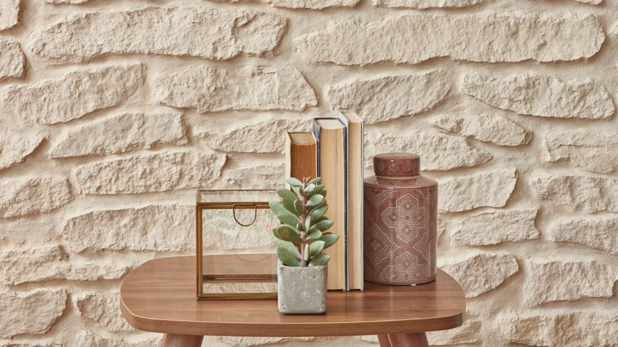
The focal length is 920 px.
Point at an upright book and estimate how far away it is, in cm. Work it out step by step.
Position in the image: (355, 197)
Edges: (353, 113), (356, 288)
Size in pixels = √((356 - 353)² + (288 - 113)²) = 175 px
True size ≈ 23.1 cm
Depth = focal length · true size / size in pixels = 920 · 23.1 / 175 = 121.4 cm
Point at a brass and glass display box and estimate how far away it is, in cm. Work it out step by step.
Position in the image: (235, 245)
Edges: (233, 191), (237, 298)
Size in pixels = √((237 - 233)² + (298 - 191)²) = 107 px
True size ≈ 13.7 cm
Depth = focal length · true size / size in pixels = 920 · 13.7 / 107 = 117.8 cm
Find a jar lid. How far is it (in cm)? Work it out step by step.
Position in the image: (397, 164)
Edges: (373, 164), (420, 164)
Size in pixels = 420 - 373 = 47 px
True size ≈ 6.3 cm
Depth = focal length · true size / size in pixels = 920 · 6.3 / 47 = 123.3 cm
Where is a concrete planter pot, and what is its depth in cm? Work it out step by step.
Position in the image: (302, 289)
Edges: (277, 279), (326, 299)
Size in pixels = √((326 - 277)² + (299 - 279)²) = 53 px
True size ≈ 6.3 cm
Depth = focal length · true size / size in pixels = 920 · 6.3 / 53 = 109.4 cm
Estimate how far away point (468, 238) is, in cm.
165.4
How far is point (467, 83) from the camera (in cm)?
162.1
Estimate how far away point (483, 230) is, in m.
1.65
